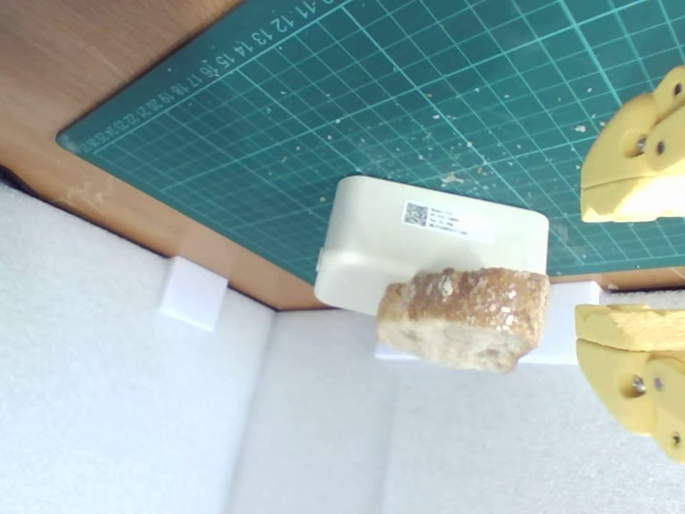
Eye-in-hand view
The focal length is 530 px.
Question: how about the small printed label seen at (434, 217), is it farther than 200 mm from the camera
Answer: yes

Question: The surface at (336, 155) and the surface at (524, 466): which is further from the camera?
Answer: the surface at (524, 466)

Question: Measure how far the surface at (21, 123) and the surface at (524, 466) are from each other.
Answer: approximately 481 mm

Question: What's the depth to the surface at (363, 482)?
Answer: approximately 533 mm

Question: I'd like the distance from the camera to the surface at (474, 476).
Answer: approximately 468 mm

Question: Depth ordering question: the surface at (21, 123) in front of the surface at (658, 23) relative to the camera?
Answer: no

